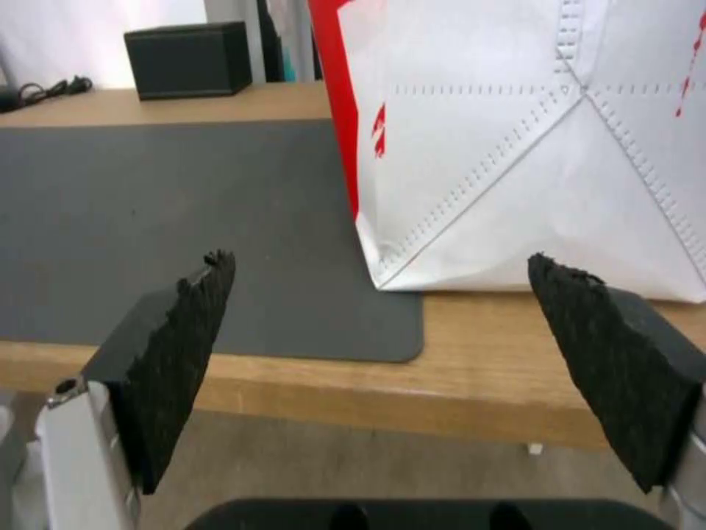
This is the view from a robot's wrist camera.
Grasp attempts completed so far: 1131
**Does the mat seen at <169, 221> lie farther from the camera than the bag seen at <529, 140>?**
Yes.

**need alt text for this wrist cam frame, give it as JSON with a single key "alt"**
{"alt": "Open gripper with two dark, rough-edged fingers facing a wooden table that holds a dark grey mat, a white and red bag and a black box-shaped object"}

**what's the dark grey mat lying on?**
The dark grey mat is lying on the wooden table.

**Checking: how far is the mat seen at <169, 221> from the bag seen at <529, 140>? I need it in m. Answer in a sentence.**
It's about 0.335 metres.

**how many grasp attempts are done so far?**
1131 grasp attempts

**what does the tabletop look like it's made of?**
The tabletop looks like it's made of light brown wood.

